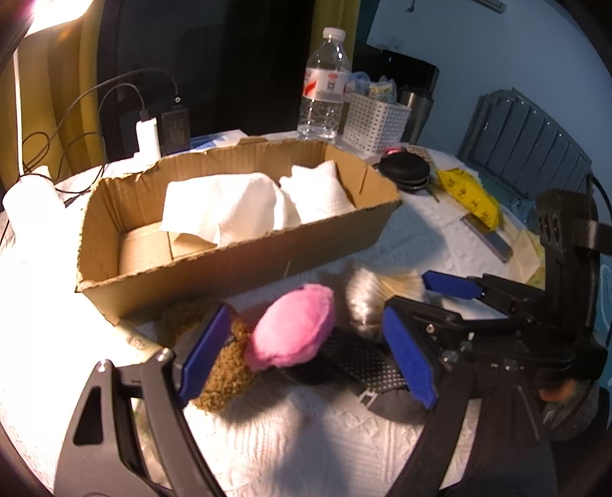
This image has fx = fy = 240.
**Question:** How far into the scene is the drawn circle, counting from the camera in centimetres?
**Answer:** drawn circle not visible

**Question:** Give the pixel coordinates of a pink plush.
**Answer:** (293,331)

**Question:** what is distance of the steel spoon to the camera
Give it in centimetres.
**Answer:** can't see any steel spoon

